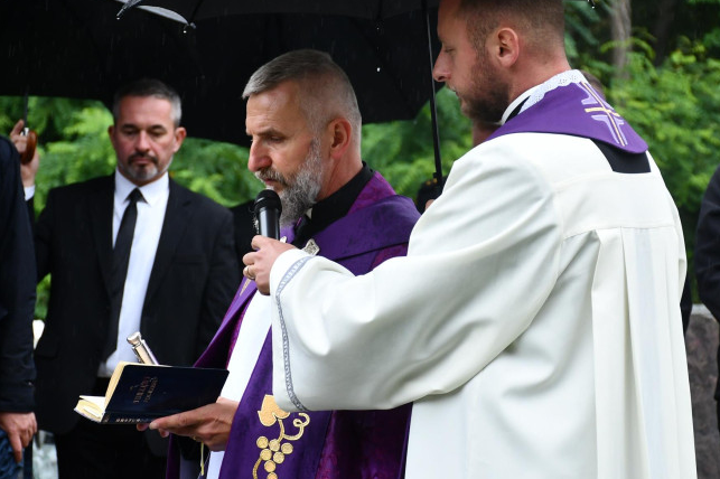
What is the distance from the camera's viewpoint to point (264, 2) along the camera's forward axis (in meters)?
4.08

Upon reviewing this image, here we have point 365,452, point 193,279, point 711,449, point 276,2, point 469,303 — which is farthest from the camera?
point 711,449

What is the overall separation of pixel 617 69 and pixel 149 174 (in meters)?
8.35

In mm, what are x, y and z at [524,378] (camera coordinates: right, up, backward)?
(319, -270, -2771)

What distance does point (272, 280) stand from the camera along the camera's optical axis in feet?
9.95

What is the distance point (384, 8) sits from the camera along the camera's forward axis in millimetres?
4339

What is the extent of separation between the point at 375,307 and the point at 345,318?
2.8 inches

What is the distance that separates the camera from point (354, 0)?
433cm

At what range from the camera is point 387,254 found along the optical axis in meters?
3.51

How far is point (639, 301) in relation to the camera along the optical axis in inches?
112

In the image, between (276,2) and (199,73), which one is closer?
(276,2)

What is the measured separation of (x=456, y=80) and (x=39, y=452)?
6175 millimetres

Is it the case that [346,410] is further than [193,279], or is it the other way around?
[193,279]

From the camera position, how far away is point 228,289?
580cm

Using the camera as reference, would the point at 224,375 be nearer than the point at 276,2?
Yes

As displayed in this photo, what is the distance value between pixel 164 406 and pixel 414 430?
70 cm

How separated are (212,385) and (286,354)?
0.49 meters

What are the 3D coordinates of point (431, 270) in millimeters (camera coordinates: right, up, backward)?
(139, -60, -2778)

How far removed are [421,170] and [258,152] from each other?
6646 mm

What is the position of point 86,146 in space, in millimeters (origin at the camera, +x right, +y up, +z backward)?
(-1840, 631, -9661)

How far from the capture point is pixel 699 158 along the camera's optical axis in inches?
495

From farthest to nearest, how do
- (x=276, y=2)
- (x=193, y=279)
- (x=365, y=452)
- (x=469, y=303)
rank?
(x=193, y=279) > (x=276, y=2) > (x=365, y=452) > (x=469, y=303)

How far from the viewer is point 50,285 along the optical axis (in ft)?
19.0
